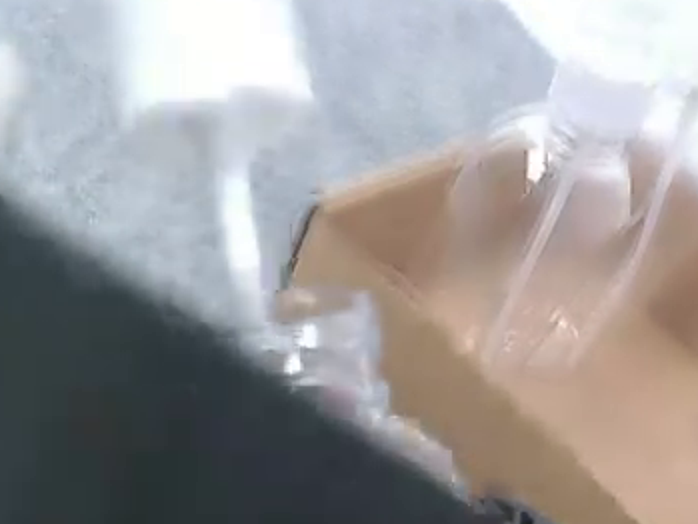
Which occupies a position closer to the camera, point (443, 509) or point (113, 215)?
point (443, 509)

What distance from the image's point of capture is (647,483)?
0.934ft

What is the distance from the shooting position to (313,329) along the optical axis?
0.410ft

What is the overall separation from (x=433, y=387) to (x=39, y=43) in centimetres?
20.1

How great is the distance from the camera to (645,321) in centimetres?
34.7

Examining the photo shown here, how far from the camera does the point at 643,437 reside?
0.986 feet

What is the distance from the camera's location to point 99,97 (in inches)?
12.82

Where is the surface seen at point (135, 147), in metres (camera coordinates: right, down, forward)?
(-0.073, -0.039, 0.312)

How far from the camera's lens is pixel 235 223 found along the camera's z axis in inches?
11.97

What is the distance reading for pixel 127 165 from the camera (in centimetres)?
30.4

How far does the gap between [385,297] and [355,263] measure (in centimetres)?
1.4

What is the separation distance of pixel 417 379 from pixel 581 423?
0.077 metres

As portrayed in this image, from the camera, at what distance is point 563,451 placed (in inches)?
8.71

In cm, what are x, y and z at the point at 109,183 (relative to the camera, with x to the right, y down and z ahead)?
(-7.8, -2.5, 29.3)

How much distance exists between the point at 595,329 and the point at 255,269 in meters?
0.120

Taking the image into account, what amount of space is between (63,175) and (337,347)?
0.190 m

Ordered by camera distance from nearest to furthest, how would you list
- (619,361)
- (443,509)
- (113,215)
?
(443,509)
(113,215)
(619,361)

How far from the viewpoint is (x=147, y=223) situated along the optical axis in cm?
28.7

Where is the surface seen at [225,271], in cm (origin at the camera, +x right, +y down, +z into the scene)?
(-3.9, 0.3, 28.6)

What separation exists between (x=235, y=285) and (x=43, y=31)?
0.137 meters

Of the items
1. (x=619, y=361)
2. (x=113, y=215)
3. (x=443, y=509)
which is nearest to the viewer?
(x=443, y=509)

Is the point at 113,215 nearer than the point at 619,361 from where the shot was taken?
Yes

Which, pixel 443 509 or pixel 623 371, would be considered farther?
pixel 623 371
